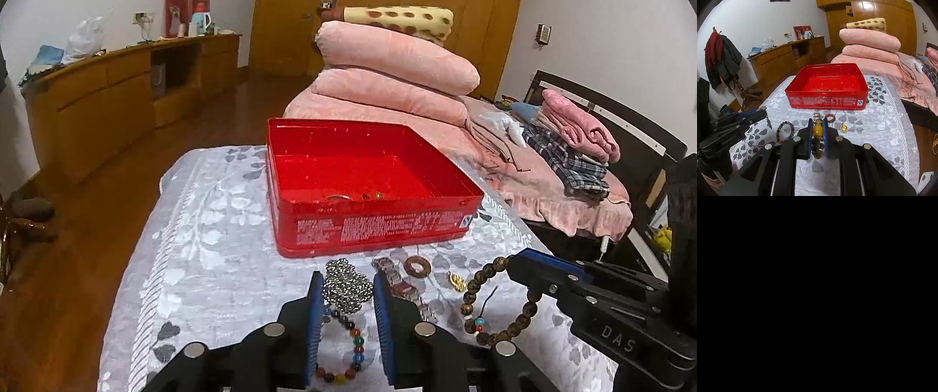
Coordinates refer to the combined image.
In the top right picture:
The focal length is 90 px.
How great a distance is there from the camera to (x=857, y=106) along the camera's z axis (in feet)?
0.815

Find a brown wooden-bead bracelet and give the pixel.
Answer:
(817,144)

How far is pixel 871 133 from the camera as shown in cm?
19.1

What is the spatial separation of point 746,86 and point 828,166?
6.643 feet

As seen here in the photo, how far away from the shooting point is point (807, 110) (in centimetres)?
29.3

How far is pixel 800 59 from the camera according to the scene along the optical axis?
1910 mm

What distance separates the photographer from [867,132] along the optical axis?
7.70 inches

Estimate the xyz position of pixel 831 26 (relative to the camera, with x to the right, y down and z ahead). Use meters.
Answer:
(0.566, -3.056, 3.025)

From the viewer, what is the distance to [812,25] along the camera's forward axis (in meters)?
2.443

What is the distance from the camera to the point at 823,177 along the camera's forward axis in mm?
134

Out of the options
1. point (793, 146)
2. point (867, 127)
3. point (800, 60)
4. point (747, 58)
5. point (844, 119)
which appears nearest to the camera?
point (793, 146)

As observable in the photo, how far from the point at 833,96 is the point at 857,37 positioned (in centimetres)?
81.3

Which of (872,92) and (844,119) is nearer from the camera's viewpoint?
(844,119)

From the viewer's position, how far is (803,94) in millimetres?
260

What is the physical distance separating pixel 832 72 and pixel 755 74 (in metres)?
1.840

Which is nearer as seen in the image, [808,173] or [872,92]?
[808,173]

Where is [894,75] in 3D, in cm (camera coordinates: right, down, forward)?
(61.5, -18.7, 53.6)

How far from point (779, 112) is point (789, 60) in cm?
169.0
